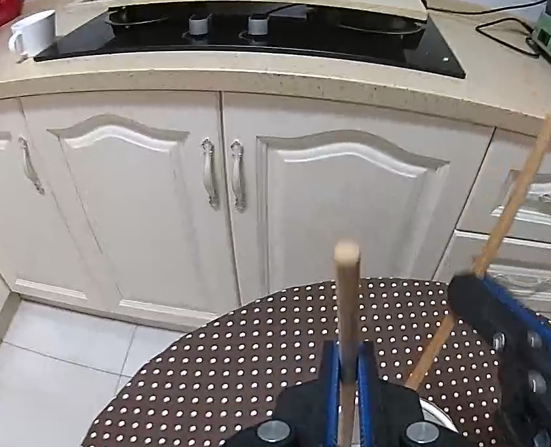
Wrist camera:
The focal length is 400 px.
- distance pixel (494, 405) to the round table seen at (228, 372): 22.3 cm
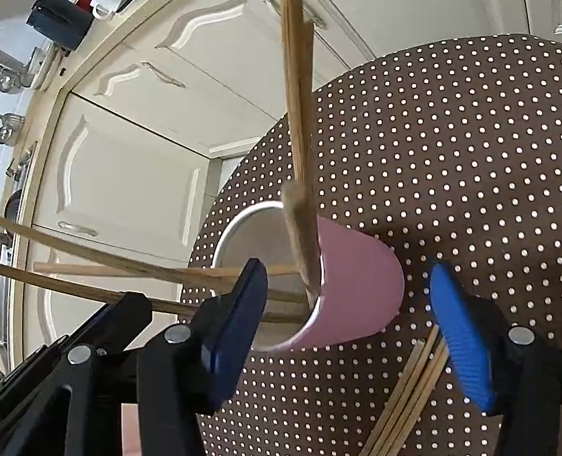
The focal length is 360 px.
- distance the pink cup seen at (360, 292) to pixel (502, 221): 11.0 cm
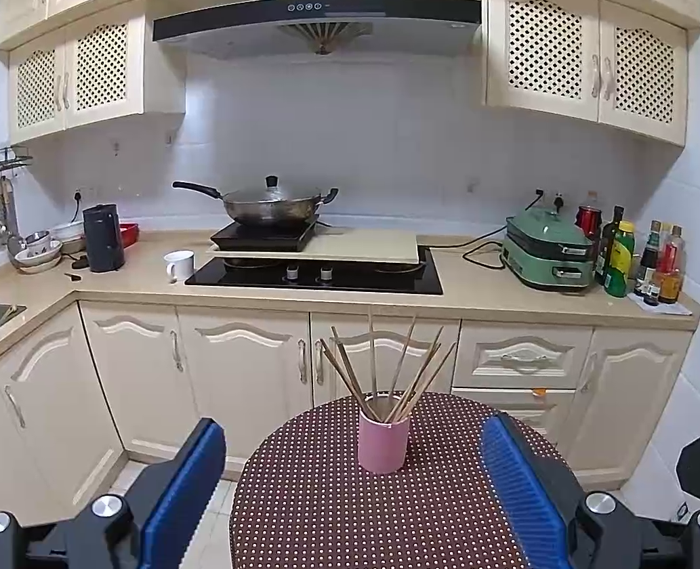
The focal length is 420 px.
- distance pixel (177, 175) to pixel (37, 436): 111.7 cm
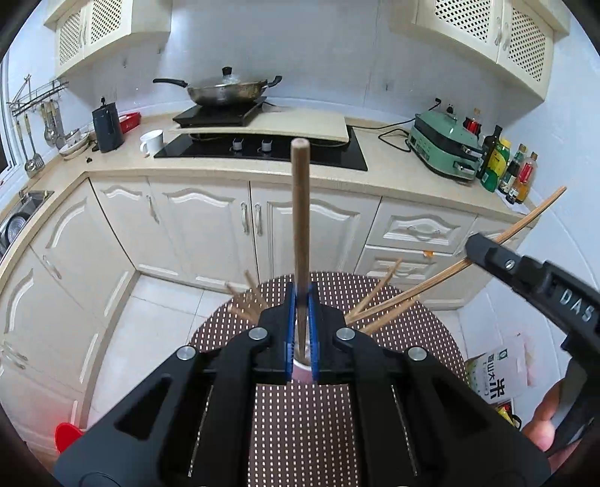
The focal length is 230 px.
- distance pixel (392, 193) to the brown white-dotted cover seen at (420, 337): 41.3 cm
